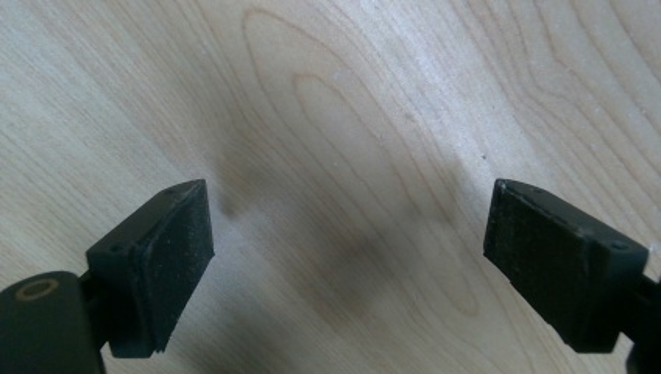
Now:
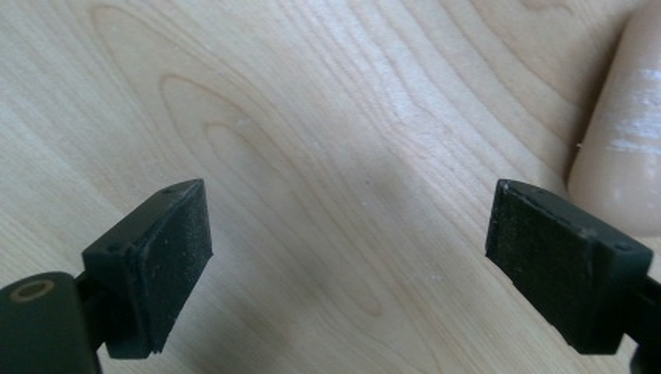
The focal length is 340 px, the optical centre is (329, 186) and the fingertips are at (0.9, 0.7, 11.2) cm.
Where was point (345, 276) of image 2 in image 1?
[441, 269]
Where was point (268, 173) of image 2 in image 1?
[366, 140]
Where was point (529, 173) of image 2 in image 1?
out of view
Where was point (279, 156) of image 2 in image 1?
[381, 119]
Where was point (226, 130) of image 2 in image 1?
[320, 83]
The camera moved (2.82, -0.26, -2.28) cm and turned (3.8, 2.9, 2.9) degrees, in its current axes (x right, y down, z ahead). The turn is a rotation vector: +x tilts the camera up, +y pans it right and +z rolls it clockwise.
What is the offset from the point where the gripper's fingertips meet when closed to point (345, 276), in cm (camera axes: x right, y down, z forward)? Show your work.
In image 1: (441, 269)
Lens distortion: small
Corrected for the turn = (441, 269) rotated by (-3.8, -2.9, -2.9) degrees = (429, 286)
Disparity in x = 429 - 345 = 84 px
Pixels from centre = 429 - 329 = 100 px
Depth = (focal length * move right - pixels from centre * move ahead) / disparity = (340 * 2.82 - 100 * (-2.28)) / 84 = (958.8 - (-228)) / 84 = 1186.8 / 84 = 14.1 cm
Right of the camera = (x - centre x) * depth / focal length = (345 - 329) * 14.1 / 340 = 0.7 cm
Down from the camera = (y - centre y) * depth / focal length = (276 - 186) * 14.1 / 340 = 3.7 cm
From the fingertips = (right, down, depth) - fingertips = (0.7, 3.7, 14.1) - (0.9, 0.7, 11.2) = (-0.2, 3.0, 2.9) cm
Between the fingers? no
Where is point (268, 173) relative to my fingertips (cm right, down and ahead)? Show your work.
In image 1: (366, 140)
Lens distortion: small
Corrected for the turn = (366, 140) rotated by (-3.8, -2.9, -2.9) degrees = (347, 162)
Disparity in x = 347 - 268 = 79 px
Pixels from centre = 347 - 329 = 18 px
Depth = (focal length * move right - pixels from centre * move ahead) / disparity = (340 * 2.82 - 18 * (-2.28)) / 79 = (958.8 - (-41.04)) / 79 = 999.84 / 79 = 12.7 cm
Right of the camera = (x - centre x) * depth / focal length = (268 - 329) * 12.7 / 340 = -2.3 cm
Down from the camera = (y - centre y) * depth / focal length = (173 - 186) * 12.7 / 340 = -0.5 cm
From the fingertips = (right, down, depth) - fingertips = (-2.3, -0.5, 12.7) - (0.9, 0.7, 11.2) = (-3.2, -1.2, 1.5) cm
Between the fingers? no
